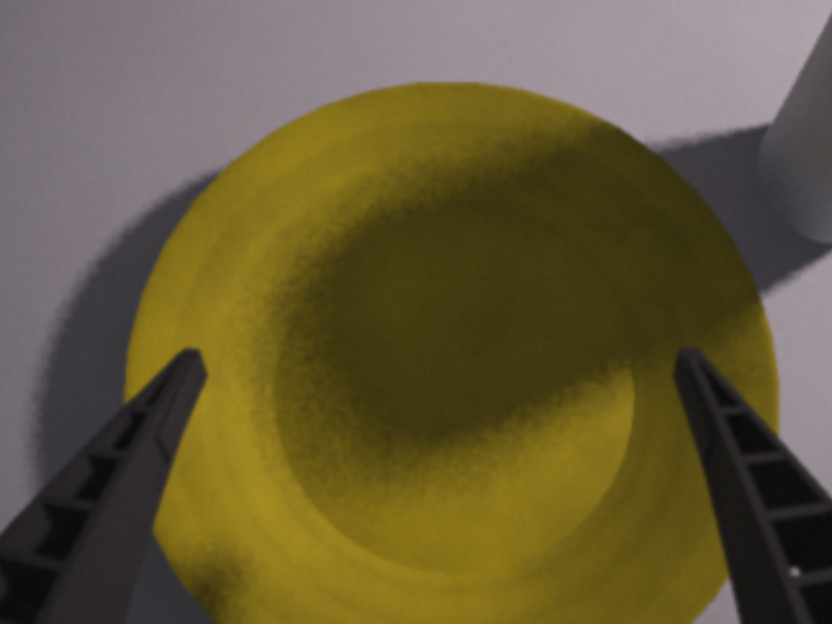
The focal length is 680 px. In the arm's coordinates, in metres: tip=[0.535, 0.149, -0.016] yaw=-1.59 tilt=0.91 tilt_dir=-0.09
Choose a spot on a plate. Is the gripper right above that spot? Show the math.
Plate: at (448, 401)
Spot straight below the gripper: (431, 406)
Error right in the picture ≈ 0.006 m
Error up in the picture ≈ 0.002 m
Picture right, in the arm's axes = (cos(yaw), sin(yaw)) = (cos(-1.59), sin(-1.59)) = (-0.019, -1.000)
Picture up, in the arm's axes = (-sin(yaw), cos(yaw)) = (1.000, -0.019)
Move = error right * picture right + error up * picture up = 0.006 * (-0.019, -1.000) + 0.002 * (1.000, -0.019) = (0.002, -0.006) m
Target = tip + move = (0.535, 0.149) + (0.002, -0.006) = (0.537, 0.143) m
Length of the move = sqrt(0.002^2 + (-0.006)^2) = 0.006 m
Lined up (within 0.02 m)? 0.006 < 0.02, so yes
